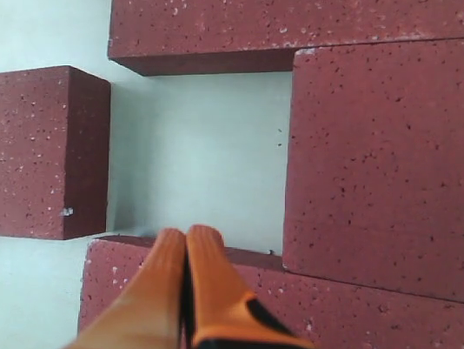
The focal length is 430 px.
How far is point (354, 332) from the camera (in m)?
0.207
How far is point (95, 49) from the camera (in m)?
0.351
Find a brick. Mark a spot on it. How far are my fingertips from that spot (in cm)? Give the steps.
Where the fingertips would meet: at (188, 260), depth: about 12.0 cm
Brick: at (10, 145), depth: about 30.4 cm
Ahead = object depth - fingertip depth = 30.4 - 12.0 = 18.4 cm
Right of the fingertips: about -12.6 cm
Down from the fingertips: about -3.2 cm
Total distance = sqrt(ahead^2 + right^2 + down^2) = sqrt(18.4^2 + (-12.6)^2 + (-3.2)^2) = 22.5 cm
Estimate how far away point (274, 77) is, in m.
0.282
